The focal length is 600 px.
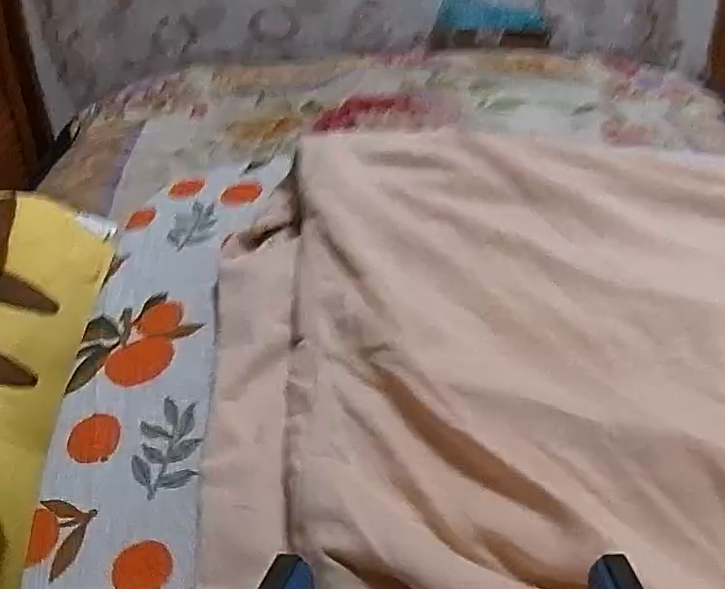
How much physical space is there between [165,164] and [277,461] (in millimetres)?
808

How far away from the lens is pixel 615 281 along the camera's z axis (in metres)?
0.200

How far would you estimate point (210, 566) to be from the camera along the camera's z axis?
142mm

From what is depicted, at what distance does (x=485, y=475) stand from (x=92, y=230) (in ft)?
1.359

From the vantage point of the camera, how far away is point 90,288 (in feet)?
1.406

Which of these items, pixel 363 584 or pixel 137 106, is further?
pixel 137 106

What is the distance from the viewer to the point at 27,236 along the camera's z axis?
1.320 feet

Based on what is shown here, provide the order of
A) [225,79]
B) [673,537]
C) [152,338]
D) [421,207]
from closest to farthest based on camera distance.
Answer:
1. [673,537]
2. [152,338]
3. [421,207]
4. [225,79]

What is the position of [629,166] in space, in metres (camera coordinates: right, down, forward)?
(0.123, -0.065, 0.261)

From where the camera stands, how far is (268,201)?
0.883 ft

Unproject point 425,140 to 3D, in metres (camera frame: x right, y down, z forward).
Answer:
(0.026, -0.069, 0.259)

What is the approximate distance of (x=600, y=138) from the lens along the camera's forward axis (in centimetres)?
93.7

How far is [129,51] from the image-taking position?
1.796 m

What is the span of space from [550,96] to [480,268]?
100.6 cm

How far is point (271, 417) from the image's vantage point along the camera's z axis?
0.178 metres

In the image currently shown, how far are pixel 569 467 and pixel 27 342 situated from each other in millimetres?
374

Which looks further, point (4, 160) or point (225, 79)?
point (225, 79)

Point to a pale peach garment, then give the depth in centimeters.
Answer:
(656, 372), 16.5 centimeters
